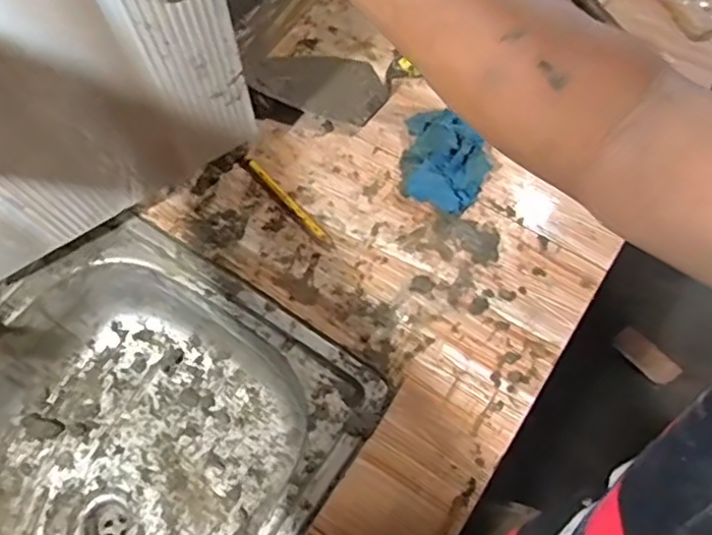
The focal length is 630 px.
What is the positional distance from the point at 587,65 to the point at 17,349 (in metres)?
0.626

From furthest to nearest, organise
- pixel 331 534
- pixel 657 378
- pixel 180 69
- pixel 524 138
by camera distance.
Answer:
pixel 657 378 > pixel 331 534 > pixel 180 69 > pixel 524 138

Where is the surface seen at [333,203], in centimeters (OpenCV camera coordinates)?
(-2.5, -7.0, 70.0)

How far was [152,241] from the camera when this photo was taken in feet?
2.227

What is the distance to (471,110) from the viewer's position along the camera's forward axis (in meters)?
0.396

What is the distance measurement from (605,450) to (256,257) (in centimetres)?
126.1

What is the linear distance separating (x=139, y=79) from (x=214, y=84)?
79mm

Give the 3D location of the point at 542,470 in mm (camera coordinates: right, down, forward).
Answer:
(467, 508, 1579)

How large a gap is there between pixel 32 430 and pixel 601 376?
133.4cm

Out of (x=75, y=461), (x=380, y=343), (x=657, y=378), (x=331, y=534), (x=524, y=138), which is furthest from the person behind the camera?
(x=657, y=378)

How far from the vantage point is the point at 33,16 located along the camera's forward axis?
1.232ft

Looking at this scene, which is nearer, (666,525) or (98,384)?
(666,525)

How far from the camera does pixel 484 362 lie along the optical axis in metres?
0.618

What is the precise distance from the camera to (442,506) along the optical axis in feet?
1.826

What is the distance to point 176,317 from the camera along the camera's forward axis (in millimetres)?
758

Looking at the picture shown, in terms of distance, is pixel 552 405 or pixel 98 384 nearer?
pixel 98 384

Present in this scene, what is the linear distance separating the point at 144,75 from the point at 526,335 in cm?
42.2

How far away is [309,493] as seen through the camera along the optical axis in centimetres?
56.1

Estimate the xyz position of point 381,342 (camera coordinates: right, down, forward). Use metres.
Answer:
(0.026, 0.074, 0.626)

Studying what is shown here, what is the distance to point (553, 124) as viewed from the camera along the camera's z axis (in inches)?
14.82

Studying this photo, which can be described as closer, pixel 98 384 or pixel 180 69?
pixel 180 69

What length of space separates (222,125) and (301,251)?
0.155m

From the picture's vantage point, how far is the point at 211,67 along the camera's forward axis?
20.39 inches
